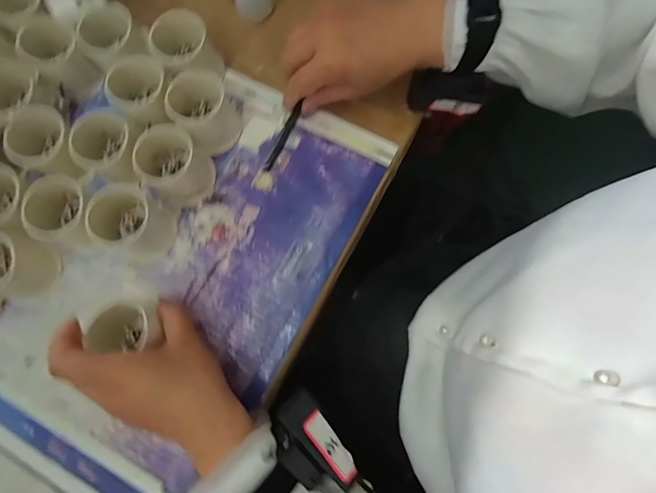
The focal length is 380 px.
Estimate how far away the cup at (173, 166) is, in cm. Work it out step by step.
Opposite edges: (141, 133), (204, 199)
Real size ≈ 8.2 cm
Size in pixels = √((204 − 141)² + (199 − 133)²) = 91 px
Depth = focal length × real size / size in pixels = 380 × 8.2 / 91 = 34.2 cm
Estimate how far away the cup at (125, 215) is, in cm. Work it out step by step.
Opposite edges: (84, 219), (176, 219)
Real size ≈ 8.1 cm
Size in pixels = 176 − 84 = 92 px
Depth = focal length × real size / size in pixels = 380 × 8.1 / 92 = 33.5 cm
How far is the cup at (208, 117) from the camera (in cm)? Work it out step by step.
Opposite edges: (175, 76), (236, 142)
Real size ≈ 8.3 cm
Size in pixels = √((236 − 175)² + (142 − 76)²) = 90 px
Depth = focal length × real size / size in pixels = 380 × 8.3 / 90 = 35.0 cm
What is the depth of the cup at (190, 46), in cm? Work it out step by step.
Opposite edges: (149, 50), (217, 51)
Real size ≈ 6.5 cm
Size in pixels = √((217 − 149)² + (51 − 50)²) = 68 px
Depth = focal length × real size / size in pixels = 380 × 6.5 / 68 = 36.3 cm
